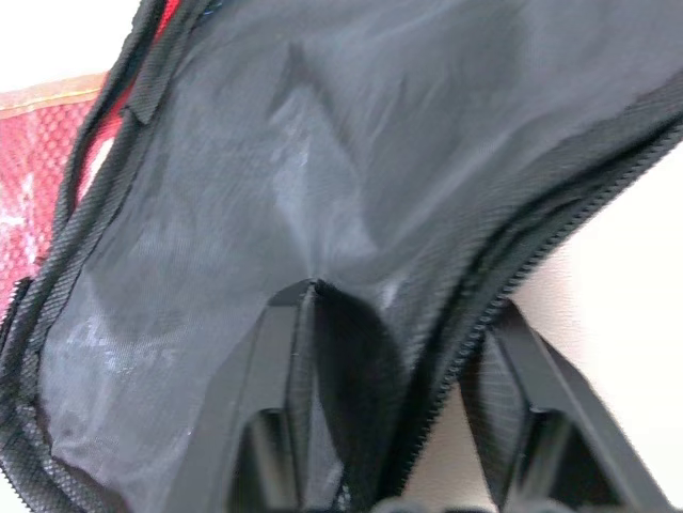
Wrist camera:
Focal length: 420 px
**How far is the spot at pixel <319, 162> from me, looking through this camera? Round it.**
~11 centimeters.

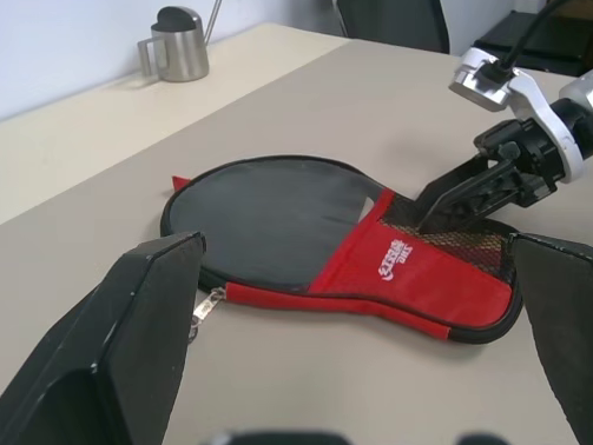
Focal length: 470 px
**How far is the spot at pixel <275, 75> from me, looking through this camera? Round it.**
~69 centimeters.

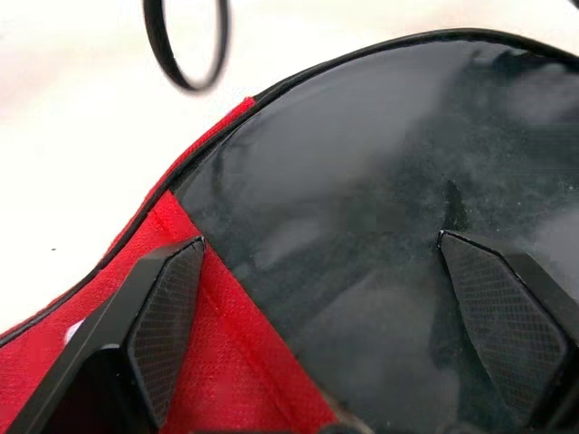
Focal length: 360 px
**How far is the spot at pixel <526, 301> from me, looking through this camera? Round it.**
~7 centimeters.

